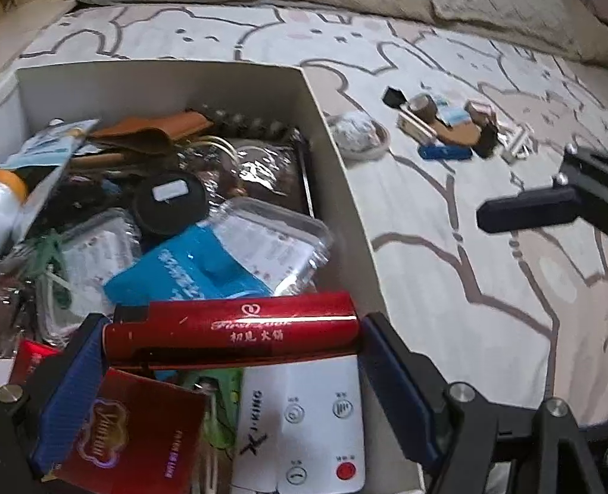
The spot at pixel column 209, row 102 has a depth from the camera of 0.292 m.
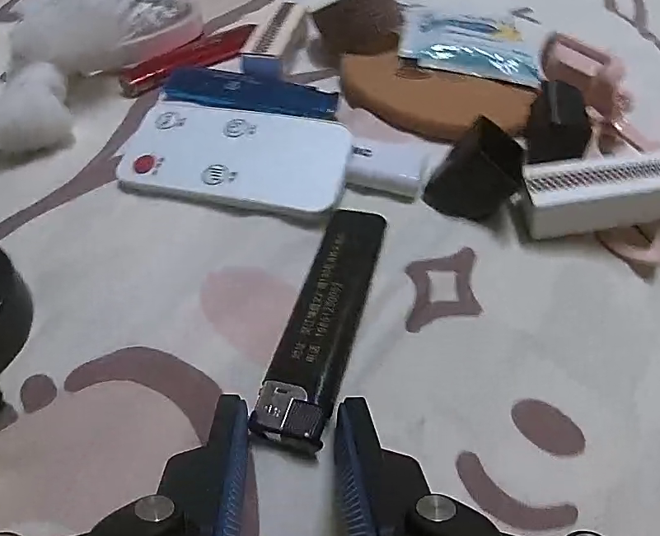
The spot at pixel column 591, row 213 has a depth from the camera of 0.158 m.
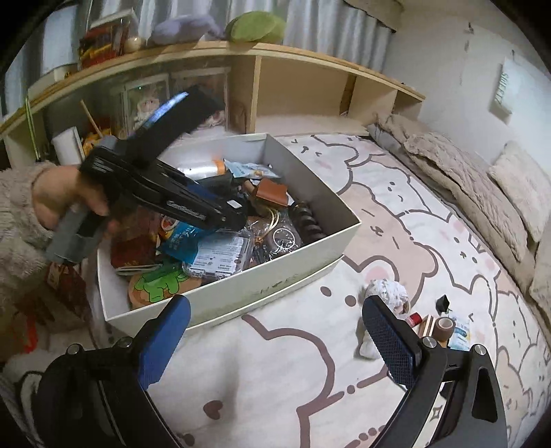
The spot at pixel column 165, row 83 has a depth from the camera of 0.399 m.
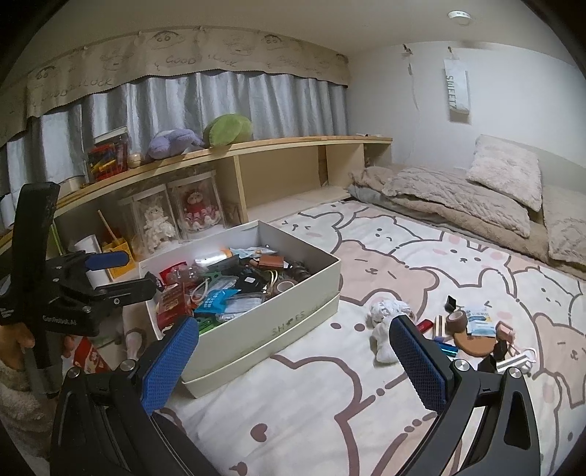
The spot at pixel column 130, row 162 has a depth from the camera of 0.431 m.
